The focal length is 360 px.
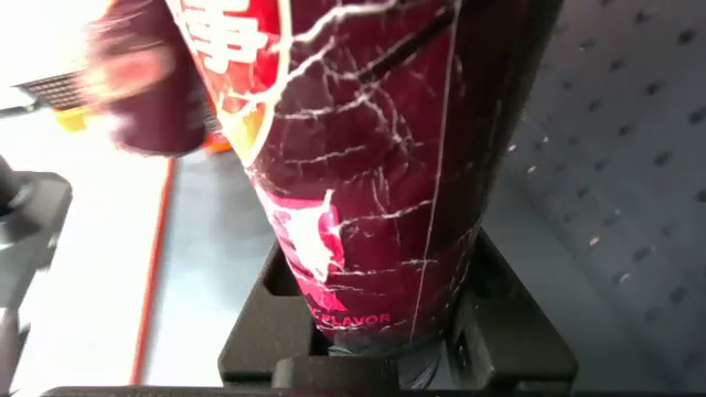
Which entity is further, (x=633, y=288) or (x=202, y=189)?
(x=202, y=189)

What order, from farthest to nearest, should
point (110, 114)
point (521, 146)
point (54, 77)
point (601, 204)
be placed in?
point (54, 77), point (521, 146), point (601, 204), point (110, 114)

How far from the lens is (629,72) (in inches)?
7.50

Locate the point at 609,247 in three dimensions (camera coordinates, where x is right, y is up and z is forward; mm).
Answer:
(157, -30, 219)

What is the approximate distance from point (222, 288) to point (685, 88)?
0.924 feet

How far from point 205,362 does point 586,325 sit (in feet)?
0.764

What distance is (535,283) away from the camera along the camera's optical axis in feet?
0.782

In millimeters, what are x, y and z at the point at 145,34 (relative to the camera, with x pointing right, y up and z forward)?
(-92, 72, 158)

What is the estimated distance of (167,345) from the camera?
8.91 inches

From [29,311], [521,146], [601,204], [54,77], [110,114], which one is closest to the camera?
[110,114]

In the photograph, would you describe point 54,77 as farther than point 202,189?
Yes

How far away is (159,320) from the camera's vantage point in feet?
0.778

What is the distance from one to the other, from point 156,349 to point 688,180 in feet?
1.003

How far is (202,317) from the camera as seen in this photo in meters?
0.238

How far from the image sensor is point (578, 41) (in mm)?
220

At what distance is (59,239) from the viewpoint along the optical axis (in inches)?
17.39

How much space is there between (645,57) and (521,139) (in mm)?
106

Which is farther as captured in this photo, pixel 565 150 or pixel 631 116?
pixel 565 150

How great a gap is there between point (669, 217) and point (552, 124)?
94mm

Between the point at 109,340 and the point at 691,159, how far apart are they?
13.63 inches

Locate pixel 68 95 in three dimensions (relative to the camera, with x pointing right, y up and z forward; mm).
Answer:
(-493, 179, 620)

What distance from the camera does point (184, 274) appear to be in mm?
259

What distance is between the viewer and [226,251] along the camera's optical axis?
26.9 centimetres
